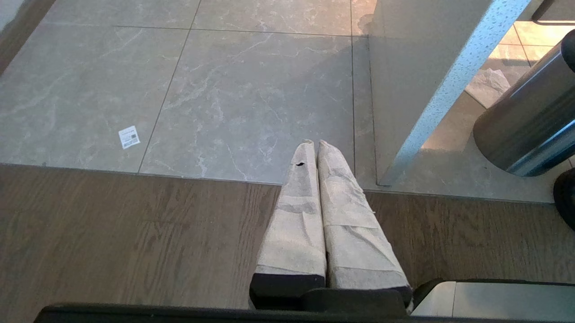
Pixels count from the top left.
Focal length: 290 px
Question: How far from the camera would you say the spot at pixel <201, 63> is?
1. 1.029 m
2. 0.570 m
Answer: 1. 1.029 m

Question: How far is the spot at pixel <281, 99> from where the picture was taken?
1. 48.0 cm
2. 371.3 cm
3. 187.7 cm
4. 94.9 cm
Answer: 4. 94.9 cm

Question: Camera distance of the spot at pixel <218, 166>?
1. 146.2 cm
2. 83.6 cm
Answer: 2. 83.6 cm

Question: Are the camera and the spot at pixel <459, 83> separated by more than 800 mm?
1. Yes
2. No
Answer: 2. No

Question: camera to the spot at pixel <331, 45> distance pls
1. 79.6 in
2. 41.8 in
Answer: 2. 41.8 in

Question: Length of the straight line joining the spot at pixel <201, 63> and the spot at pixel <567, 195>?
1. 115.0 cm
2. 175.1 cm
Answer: 1. 115.0 cm

